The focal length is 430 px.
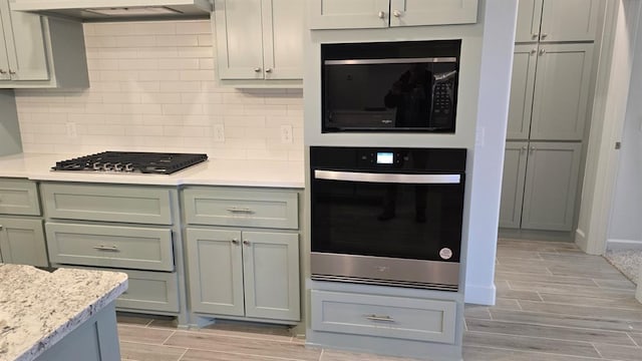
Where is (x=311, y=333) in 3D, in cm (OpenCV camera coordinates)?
(-5, 84, 234)

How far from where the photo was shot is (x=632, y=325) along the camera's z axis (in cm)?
258

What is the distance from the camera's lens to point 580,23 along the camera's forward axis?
3586 millimetres

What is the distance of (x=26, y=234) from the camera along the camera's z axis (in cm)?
256

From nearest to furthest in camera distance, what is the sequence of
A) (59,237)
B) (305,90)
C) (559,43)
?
1. (305,90)
2. (59,237)
3. (559,43)

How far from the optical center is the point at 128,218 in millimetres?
2398

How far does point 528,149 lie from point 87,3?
359cm

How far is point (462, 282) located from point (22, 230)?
2546 millimetres

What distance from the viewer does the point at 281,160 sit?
9.40ft

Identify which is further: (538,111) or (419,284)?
(538,111)

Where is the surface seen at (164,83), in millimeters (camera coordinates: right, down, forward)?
(-1075, -663, 2914)

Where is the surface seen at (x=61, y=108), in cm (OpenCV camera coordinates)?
(-187, -52, 307)

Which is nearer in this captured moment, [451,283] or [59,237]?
[451,283]

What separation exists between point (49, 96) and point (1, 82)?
32 cm

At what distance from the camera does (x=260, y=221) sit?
231cm

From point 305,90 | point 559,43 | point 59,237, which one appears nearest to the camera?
point 305,90

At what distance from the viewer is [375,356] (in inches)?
89.8

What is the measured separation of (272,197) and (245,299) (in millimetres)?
636

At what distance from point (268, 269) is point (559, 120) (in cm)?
298

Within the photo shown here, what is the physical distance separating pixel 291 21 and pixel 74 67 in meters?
1.56

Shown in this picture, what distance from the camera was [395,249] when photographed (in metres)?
2.12

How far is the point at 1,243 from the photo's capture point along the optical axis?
2625 mm

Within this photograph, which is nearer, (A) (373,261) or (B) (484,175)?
(A) (373,261)
